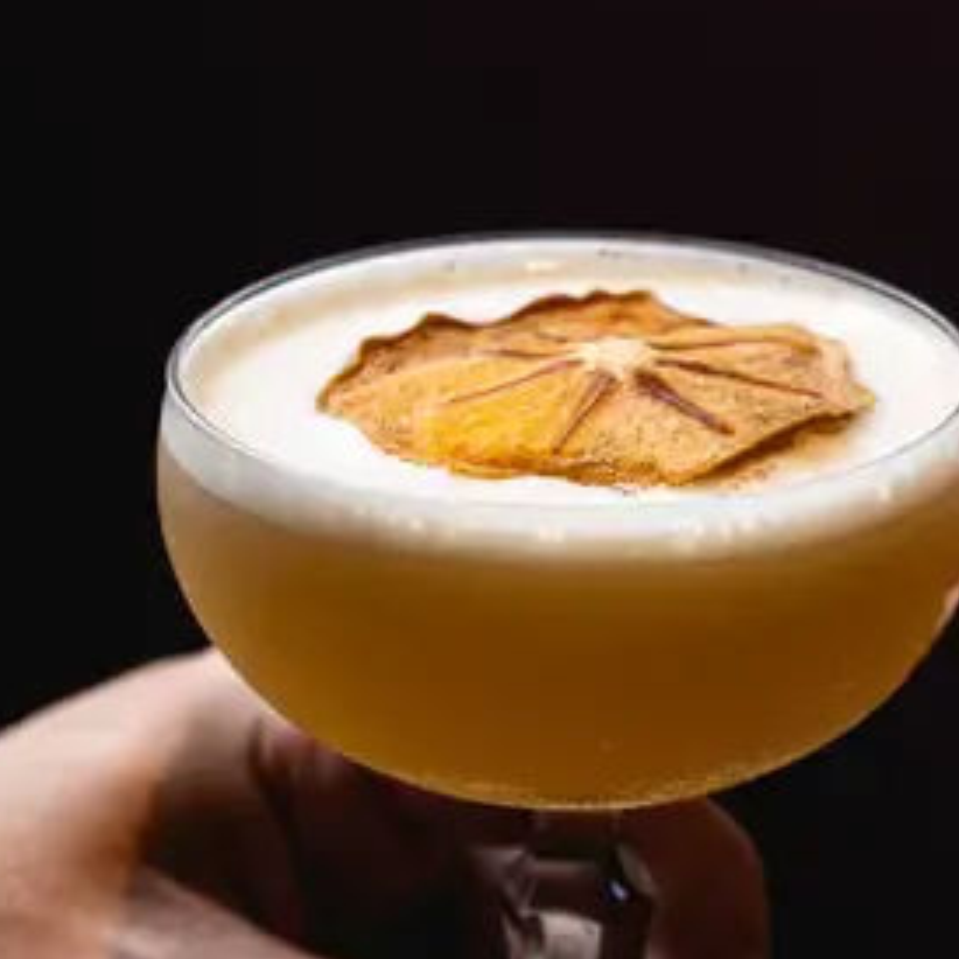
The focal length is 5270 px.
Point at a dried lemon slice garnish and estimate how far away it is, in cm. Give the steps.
Location: (593, 390)
Endpoints: (320, 404), (866, 390)
Apparent span = √((866 - 320)² + (404 - 390)²) = 546 px
True span ≈ 6.4 cm
Distance from the camera = focal length × true span / apparent span = 5270 × 6.4 / 546 = 61.8 cm
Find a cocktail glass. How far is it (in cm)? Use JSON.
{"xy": [568, 750], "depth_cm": 60.5}
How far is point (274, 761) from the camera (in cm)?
70.1
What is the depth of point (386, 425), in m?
0.610
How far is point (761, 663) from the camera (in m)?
0.598
